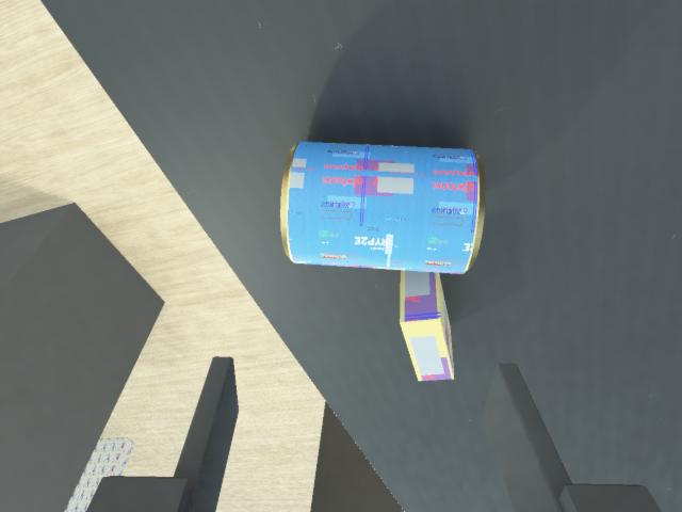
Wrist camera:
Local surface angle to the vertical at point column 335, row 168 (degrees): 18°
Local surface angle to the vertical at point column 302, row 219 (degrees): 65°
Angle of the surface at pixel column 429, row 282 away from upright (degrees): 0°
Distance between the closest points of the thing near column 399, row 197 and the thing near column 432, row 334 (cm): 4 cm
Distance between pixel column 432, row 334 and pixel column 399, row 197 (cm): 13 cm
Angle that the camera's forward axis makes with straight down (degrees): 44°
